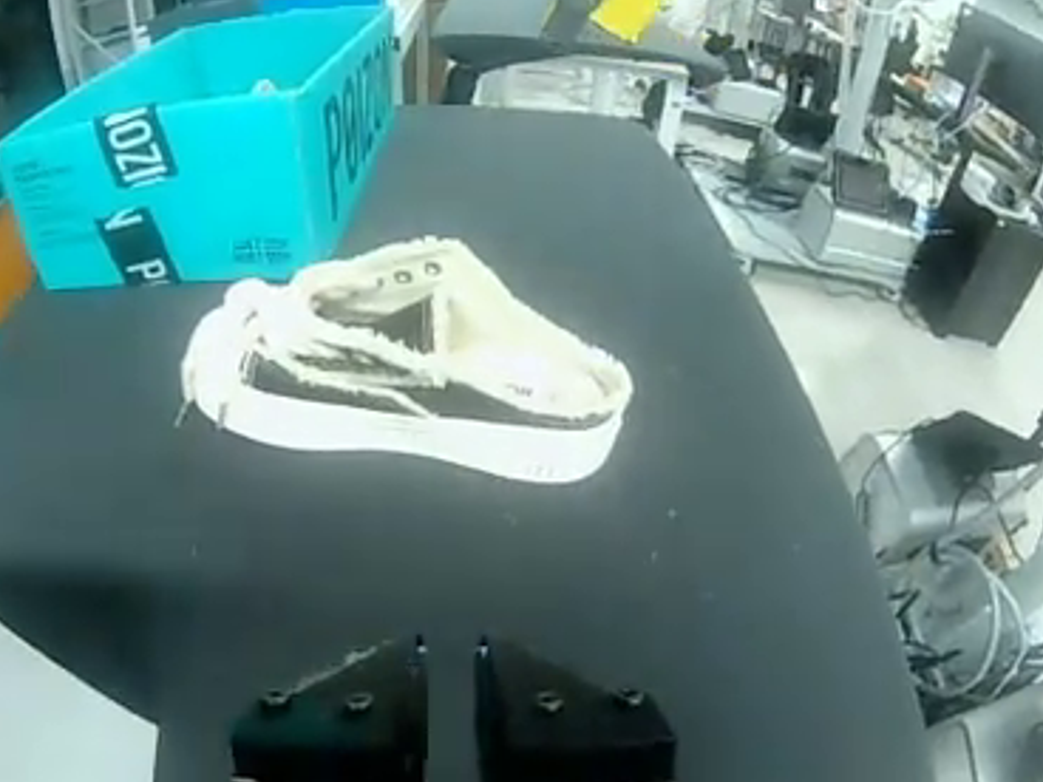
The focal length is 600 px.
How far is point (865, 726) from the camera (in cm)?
22.3
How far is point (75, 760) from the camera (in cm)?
16.0
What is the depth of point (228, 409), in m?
0.33
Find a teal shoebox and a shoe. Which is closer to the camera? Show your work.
Teal shoebox: at (211, 157), depth ≈ 37.7 cm
Shoe: at (318, 338), depth ≈ 29.5 cm
Compare the depths: 29.5 < 37.7
Closer: shoe
